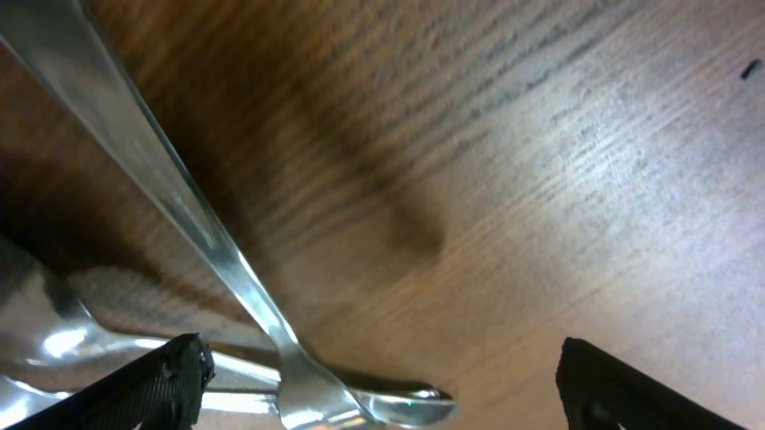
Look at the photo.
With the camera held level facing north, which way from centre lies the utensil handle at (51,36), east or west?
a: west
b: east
a
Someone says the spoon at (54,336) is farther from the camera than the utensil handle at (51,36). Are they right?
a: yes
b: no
a
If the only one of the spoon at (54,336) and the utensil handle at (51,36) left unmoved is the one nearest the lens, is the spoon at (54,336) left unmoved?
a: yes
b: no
b
